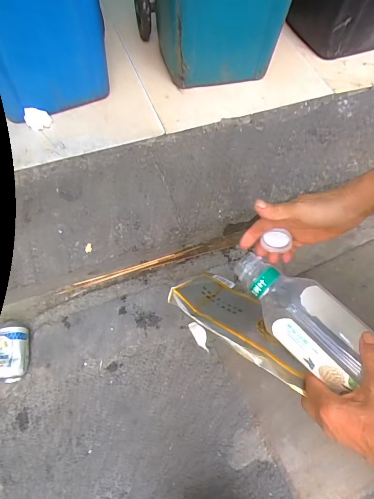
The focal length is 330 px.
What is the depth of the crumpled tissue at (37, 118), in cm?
99.3
